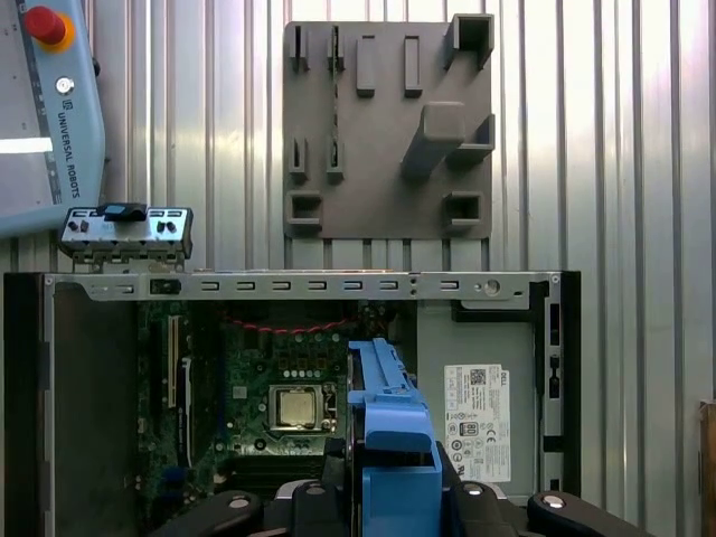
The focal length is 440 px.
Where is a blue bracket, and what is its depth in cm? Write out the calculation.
Pixel: (401, 495)
Opposite edges: (365, 441), (433, 434)
Span in the image = √((433 - 365)² + (441 - 434)²) = 68 px
Actual span ≈ 1.7 cm
Distance from the camera = focal length × actual span / span in the image = 440 × 1.7 / 68 = 11.0 cm
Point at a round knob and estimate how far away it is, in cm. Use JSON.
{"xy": [43, 22], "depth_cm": 38.6}
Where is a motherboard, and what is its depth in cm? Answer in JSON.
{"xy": [242, 402], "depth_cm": 42.5}
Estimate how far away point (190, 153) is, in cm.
44.5
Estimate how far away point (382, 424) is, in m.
0.113
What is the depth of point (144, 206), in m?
0.318
